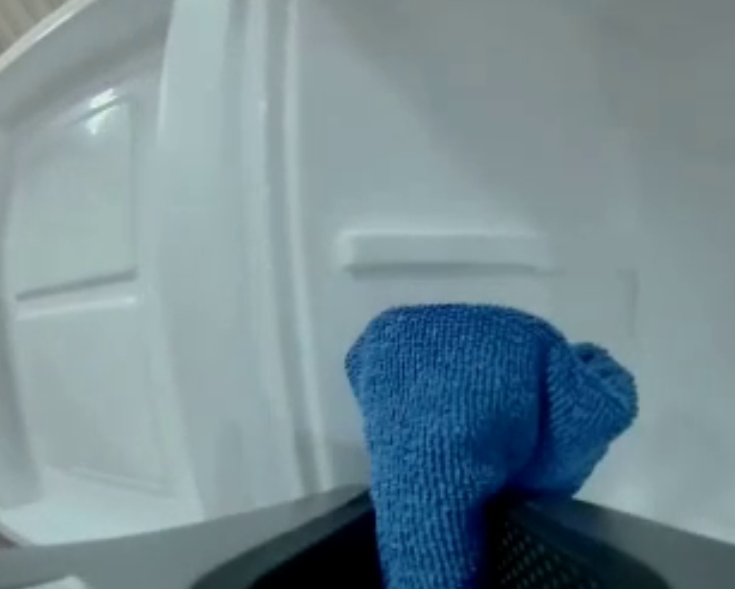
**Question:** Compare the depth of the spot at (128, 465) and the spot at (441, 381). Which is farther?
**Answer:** The spot at (128, 465)

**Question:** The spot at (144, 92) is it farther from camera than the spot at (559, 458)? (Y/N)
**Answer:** Y

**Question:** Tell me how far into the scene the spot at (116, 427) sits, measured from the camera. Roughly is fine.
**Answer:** About 19 centimetres

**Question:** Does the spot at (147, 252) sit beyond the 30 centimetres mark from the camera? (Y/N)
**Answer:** N

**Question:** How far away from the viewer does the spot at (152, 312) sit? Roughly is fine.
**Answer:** About 18 centimetres

